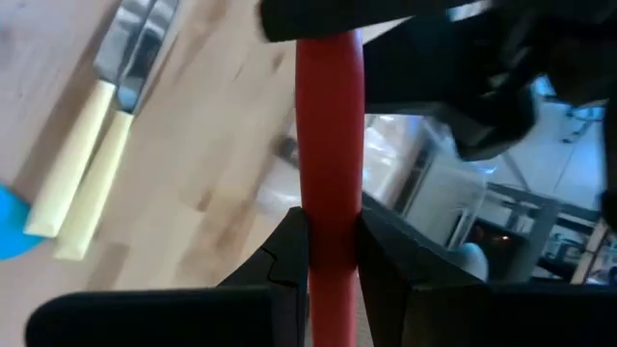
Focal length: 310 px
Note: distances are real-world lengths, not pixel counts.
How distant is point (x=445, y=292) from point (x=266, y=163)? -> 27.2 centimeters
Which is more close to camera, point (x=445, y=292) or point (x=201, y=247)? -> point (x=445, y=292)
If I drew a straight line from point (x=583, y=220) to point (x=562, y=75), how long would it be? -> 356.2 centimeters
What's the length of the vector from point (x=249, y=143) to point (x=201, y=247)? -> 10.7 centimeters
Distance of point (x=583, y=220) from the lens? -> 274.9 centimeters
